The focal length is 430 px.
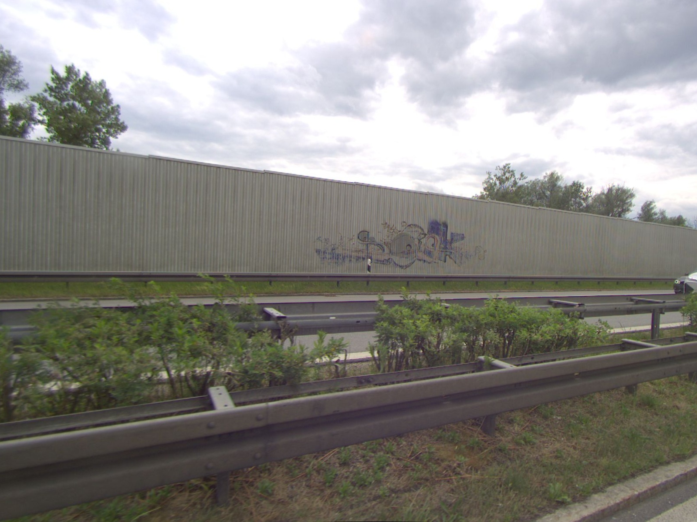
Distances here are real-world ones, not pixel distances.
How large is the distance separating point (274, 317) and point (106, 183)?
13.7m

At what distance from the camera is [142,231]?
50.3 ft

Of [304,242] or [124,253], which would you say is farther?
[304,242]

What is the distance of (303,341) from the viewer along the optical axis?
316 cm

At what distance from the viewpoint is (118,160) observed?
14.9 meters

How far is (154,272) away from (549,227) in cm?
2142

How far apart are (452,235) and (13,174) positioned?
1737 cm

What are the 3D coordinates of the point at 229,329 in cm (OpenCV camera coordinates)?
(-85, 48, 318)

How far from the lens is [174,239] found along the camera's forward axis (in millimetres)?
15791

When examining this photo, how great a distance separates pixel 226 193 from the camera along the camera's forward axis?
16.5m

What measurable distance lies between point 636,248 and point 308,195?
2524 cm

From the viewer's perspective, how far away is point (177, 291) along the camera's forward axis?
13750 millimetres

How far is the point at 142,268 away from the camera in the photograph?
15363 millimetres

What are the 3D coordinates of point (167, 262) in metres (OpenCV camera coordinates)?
(-6.39, 0.06, 15.73)

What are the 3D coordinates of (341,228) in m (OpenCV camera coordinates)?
(-0.27, -1.36, 18.72)

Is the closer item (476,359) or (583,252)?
(476,359)

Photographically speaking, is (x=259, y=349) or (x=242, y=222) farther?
(x=242, y=222)

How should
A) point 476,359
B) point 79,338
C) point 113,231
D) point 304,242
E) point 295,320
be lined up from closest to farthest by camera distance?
point 79,338 → point 476,359 → point 295,320 → point 113,231 → point 304,242

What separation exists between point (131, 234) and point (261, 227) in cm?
443

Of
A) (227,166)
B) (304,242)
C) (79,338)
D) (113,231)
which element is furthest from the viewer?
(304,242)

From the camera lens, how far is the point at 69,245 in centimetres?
1442

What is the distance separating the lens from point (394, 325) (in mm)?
3662

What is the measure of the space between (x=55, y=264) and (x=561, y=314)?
1516cm
